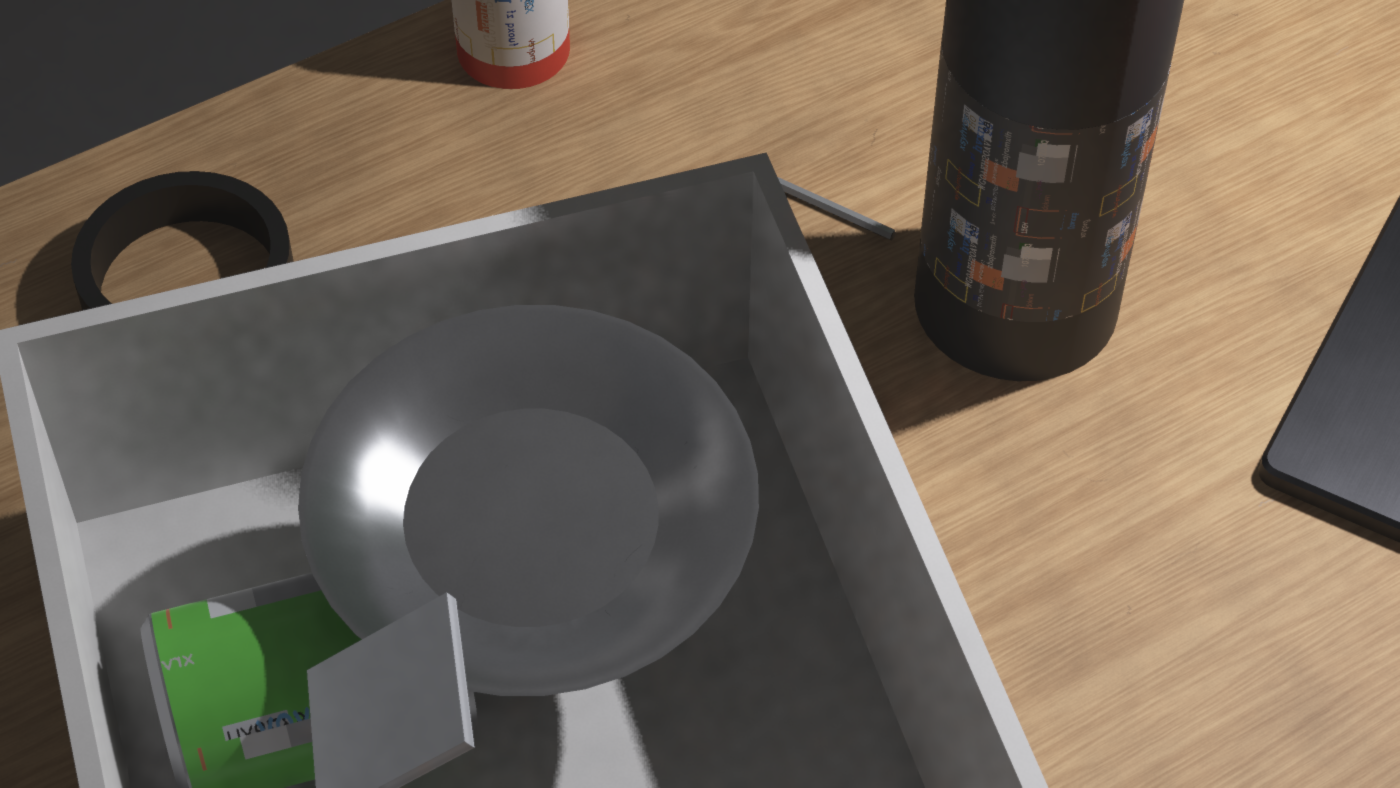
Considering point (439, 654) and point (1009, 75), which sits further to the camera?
point (1009, 75)

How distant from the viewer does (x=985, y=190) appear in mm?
1016

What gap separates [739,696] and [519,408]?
0.140m

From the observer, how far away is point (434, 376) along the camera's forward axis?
0.980 meters

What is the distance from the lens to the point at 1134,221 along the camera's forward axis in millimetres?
1052

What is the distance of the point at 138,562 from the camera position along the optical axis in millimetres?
1040

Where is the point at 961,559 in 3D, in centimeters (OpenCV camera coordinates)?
(10.5, 6.6, 104.5)

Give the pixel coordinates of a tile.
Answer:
(392, 702)

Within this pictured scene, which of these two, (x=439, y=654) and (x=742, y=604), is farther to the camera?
(x=742, y=604)

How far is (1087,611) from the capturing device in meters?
1.031

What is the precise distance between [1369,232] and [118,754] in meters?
0.580

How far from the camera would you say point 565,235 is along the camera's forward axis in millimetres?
1005

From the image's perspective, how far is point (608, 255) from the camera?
1022 millimetres

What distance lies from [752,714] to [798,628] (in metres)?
0.043

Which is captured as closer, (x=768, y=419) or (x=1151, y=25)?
(x=1151, y=25)

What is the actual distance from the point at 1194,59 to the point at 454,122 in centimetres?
34.4

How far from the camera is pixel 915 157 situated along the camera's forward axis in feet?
3.858

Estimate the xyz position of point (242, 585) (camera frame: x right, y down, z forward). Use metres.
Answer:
(-0.181, 0.076, 1.033)
